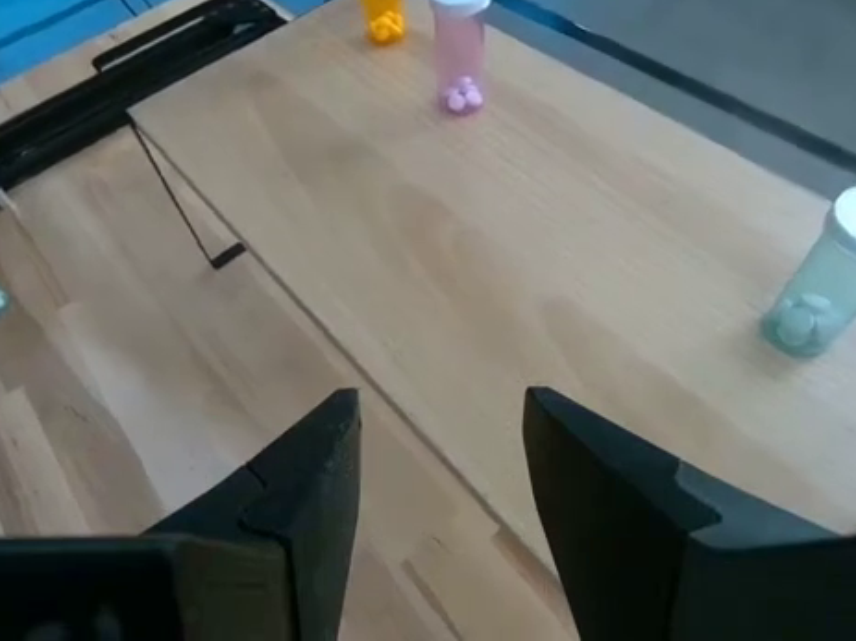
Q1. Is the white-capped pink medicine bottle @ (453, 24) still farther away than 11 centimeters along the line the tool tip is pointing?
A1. Yes.

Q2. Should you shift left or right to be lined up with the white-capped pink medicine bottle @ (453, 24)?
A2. right

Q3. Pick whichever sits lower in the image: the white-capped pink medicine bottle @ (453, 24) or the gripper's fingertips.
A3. The gripper's fingertips.

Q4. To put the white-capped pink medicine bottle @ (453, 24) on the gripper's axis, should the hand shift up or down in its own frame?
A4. Up.

